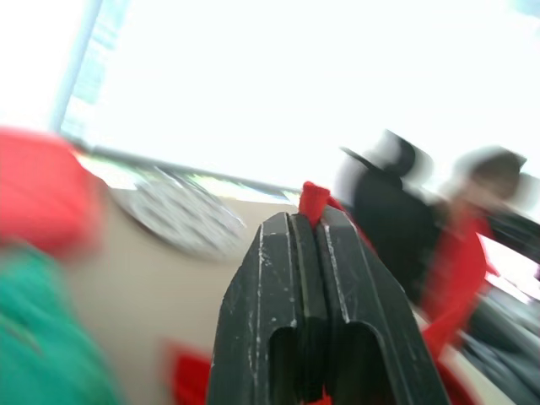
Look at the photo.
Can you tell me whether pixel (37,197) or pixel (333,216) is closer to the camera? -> pixel (333,216)
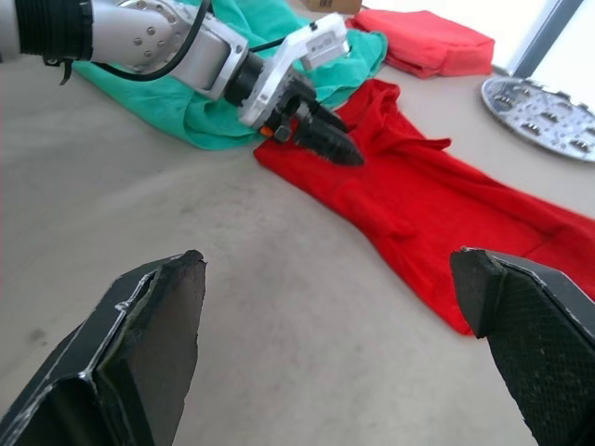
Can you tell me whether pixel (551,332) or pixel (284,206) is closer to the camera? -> pixel (551,332)
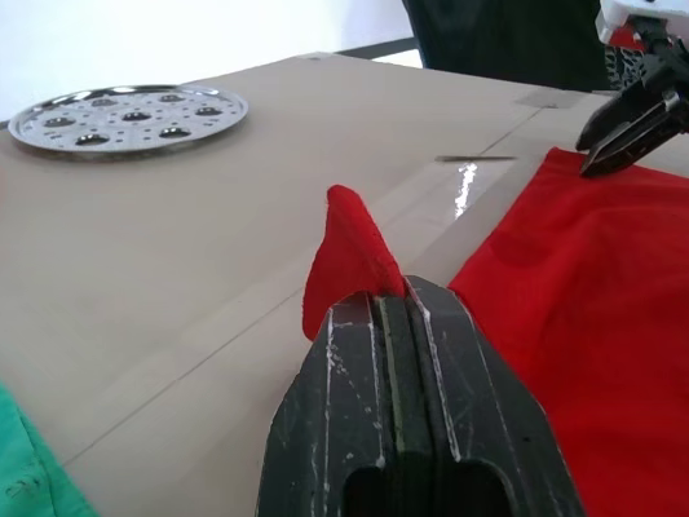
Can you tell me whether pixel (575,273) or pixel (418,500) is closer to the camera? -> pixel (418,500)
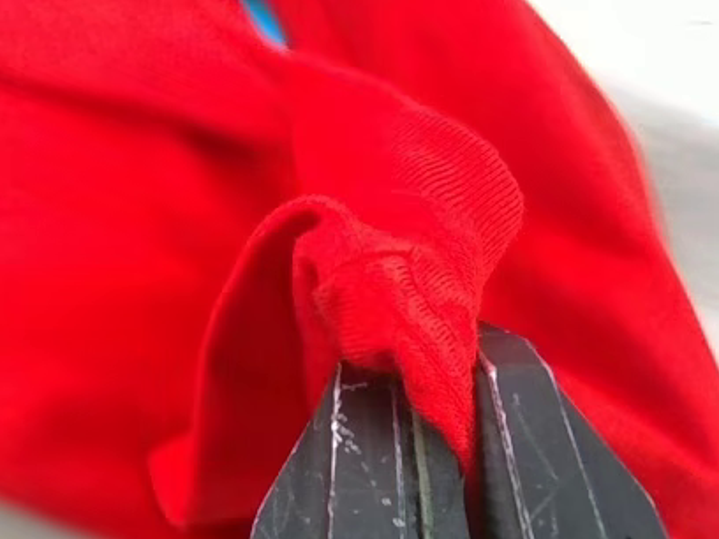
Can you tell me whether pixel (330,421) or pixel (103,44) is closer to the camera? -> pixel (330,421)
